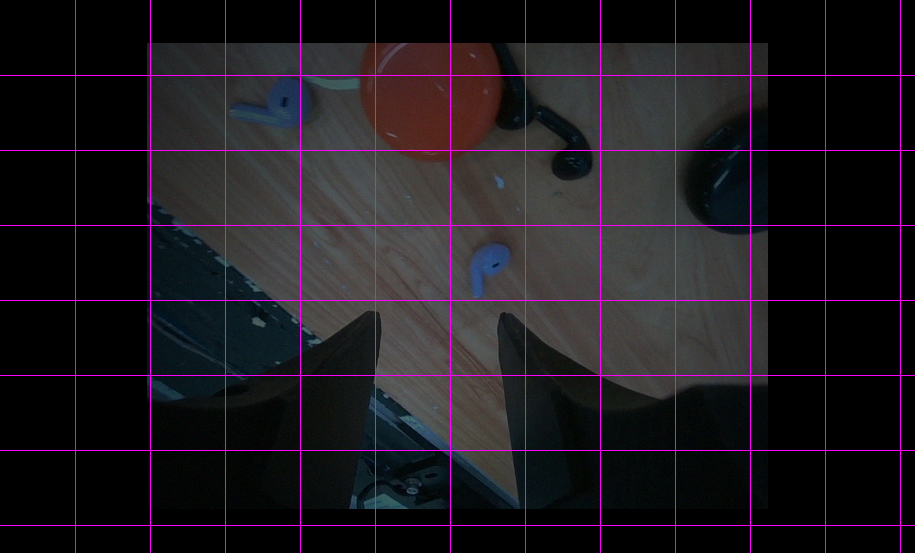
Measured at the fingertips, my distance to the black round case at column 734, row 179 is 0.124 m.
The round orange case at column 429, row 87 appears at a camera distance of 0.123 m.
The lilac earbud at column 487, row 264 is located 0.043 m from the end effector's fingertips.
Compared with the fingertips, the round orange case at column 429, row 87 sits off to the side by 0.002 m left.
